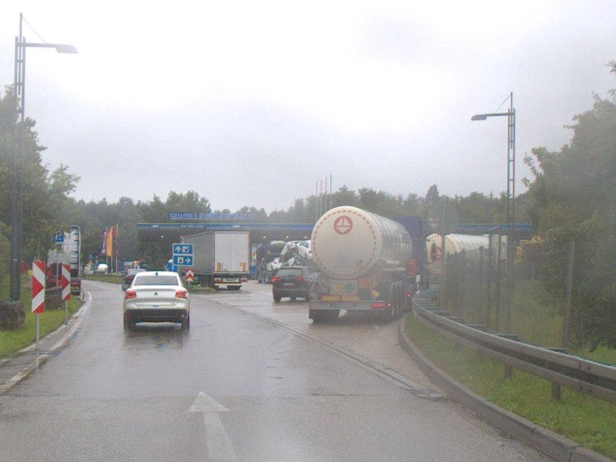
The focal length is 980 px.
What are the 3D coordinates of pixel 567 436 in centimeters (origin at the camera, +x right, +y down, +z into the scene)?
(228, 173, 871)

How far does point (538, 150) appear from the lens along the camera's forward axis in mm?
32363

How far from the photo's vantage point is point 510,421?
1015cm

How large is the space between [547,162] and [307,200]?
760 centimetres

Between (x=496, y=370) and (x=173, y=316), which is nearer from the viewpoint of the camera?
(x=496, y=370)

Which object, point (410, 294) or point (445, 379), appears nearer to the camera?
point (445, 379)

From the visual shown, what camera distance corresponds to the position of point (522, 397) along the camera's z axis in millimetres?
11334

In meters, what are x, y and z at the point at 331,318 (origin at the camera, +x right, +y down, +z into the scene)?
(0.67, 2.39, 27.98)

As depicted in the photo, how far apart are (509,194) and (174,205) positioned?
1212 inches

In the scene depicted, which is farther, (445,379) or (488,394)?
(445,379)

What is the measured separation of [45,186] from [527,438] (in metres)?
34.5

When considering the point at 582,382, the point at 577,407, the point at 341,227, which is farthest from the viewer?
the point at 341,227

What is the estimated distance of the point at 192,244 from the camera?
2783 inches

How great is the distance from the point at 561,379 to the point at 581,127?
20.4 m

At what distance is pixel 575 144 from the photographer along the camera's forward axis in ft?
97.5

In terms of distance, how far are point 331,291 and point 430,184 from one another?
13.3 ft

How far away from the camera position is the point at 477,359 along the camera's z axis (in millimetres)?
14823

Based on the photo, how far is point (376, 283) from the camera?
29995 mm

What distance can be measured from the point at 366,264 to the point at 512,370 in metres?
15.3

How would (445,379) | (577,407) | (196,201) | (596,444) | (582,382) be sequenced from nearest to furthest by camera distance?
(596,444) < (582,382) < (577,407) < (445,379) < (196,201)

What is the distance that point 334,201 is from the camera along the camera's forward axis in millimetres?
28317

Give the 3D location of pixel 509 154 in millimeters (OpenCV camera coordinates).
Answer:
(9278, -3326, 46094)

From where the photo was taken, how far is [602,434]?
346 inches
